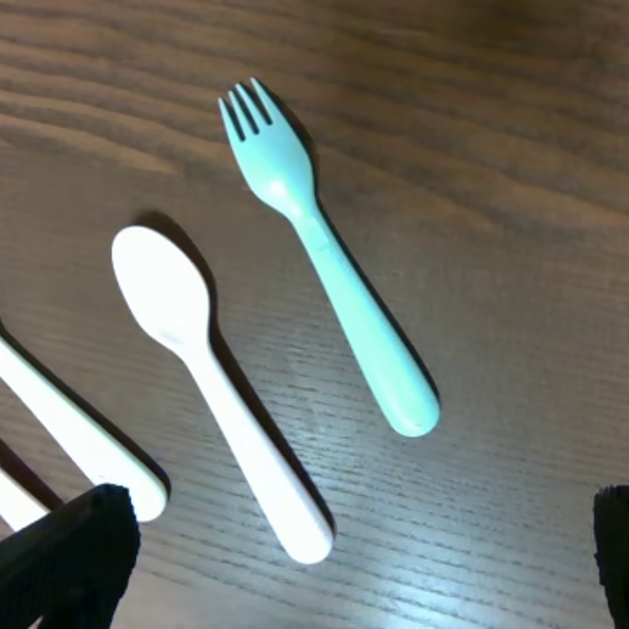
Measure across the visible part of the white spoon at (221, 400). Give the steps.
Actual span: about 15.9 cm
Edges: (133, 228), (305, 564)
Span in the image = sqrt((305 - 133)^2 + (564 - 228)^2) = 377 px
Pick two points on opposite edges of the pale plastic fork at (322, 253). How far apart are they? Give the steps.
Actual span: about 15.9 cm
Edges: (234, 88), (418, 434)
Span in the image = sqrt((418 - 234)^2 + (434 - 88)^2) = 392 px
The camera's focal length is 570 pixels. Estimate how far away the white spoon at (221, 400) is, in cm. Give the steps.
Distance = focal length * actual span / span in the image = 570 * 15.9 / 377 = 24.0 cm
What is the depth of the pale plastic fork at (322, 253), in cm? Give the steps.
Distance = focal length * actual span / span in the image = 570 * 15.9 / 392 = 23.1 cm
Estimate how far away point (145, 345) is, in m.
0.243
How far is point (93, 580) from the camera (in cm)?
8.5
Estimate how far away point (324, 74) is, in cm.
22.6
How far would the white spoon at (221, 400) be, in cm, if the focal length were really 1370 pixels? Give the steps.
Distance = focal length * actual span / span in the image = 1370 * 15.9 / 377 = 57.8 cm
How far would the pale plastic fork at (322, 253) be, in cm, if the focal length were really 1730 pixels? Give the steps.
Distance = focal length * actual span / span in the image = 1730 * 15.9 / 392 = 70.2 cm
